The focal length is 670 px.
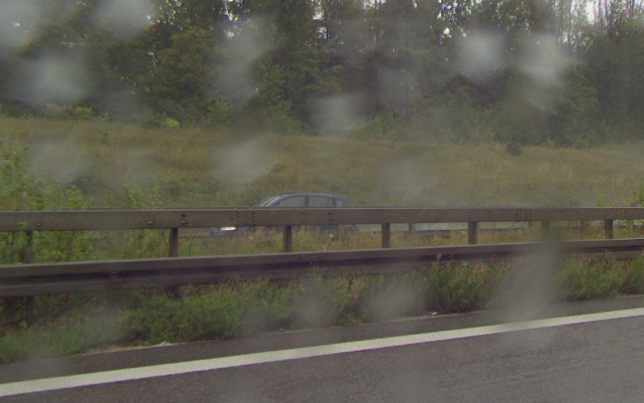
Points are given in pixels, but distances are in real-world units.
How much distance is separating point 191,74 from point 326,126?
32.4 feet

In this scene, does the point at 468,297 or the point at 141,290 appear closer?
the point at 141,290

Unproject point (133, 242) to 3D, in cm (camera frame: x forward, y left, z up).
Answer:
(688, 189, -40)

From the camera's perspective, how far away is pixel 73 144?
32982 mm

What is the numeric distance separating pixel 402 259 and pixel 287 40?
49777 mm

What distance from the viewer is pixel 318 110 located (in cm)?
5533

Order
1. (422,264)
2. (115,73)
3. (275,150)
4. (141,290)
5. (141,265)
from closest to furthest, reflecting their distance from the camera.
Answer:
1. (141,265)
2. (141,290)
3. (422,264)
4. (275,150)
5. (115,73)

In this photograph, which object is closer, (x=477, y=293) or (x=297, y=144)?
(x=477, y=293)

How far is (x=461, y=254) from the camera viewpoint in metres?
8.26

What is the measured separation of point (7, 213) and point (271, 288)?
8.50ft

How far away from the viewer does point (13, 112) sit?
141 ft

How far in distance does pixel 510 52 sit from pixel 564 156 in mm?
30849

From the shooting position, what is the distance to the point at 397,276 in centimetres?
776

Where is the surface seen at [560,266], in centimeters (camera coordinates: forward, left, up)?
(865, -316, -82)

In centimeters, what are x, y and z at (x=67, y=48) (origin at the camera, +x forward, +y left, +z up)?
(4865, 1810, 1053)

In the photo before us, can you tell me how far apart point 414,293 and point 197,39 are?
145 feet

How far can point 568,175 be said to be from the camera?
4583 centimetres

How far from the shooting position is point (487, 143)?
162 feet

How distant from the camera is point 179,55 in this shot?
155 feet

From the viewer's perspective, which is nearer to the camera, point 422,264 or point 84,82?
point 422,264

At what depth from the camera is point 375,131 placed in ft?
182

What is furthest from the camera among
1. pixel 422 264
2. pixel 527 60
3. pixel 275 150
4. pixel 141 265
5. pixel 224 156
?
pixel 527 60

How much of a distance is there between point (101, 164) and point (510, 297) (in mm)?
26789
